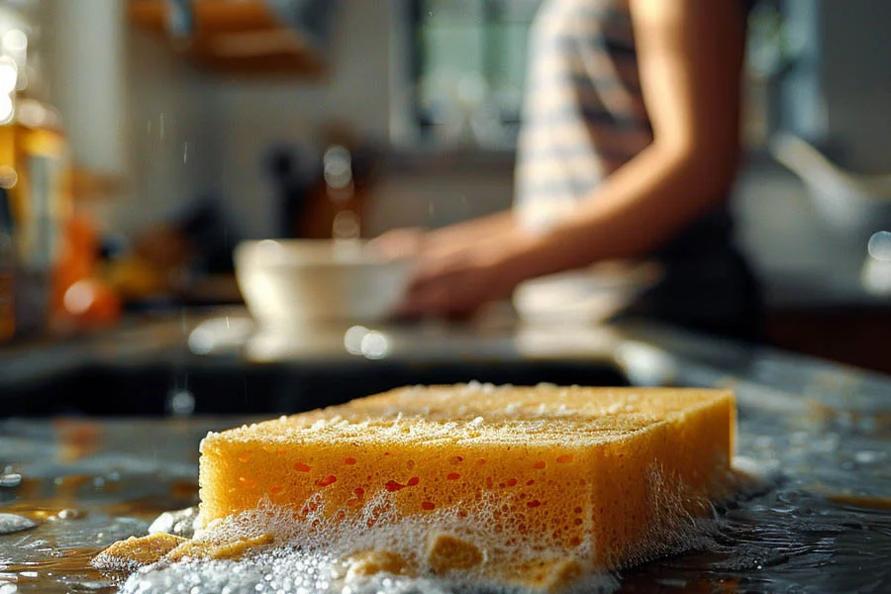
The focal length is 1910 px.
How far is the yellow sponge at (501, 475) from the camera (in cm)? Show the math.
Opposite edges: (199, 468), (727, 478)
Physical span ≈ 14.3 cm
Span in pixels = √((727 − 199)² + (478 − 468)²) = 528 px
Distance = focal length × physical span / span in pixels = 1910 × 14.3 / 528 = 51.7 cm
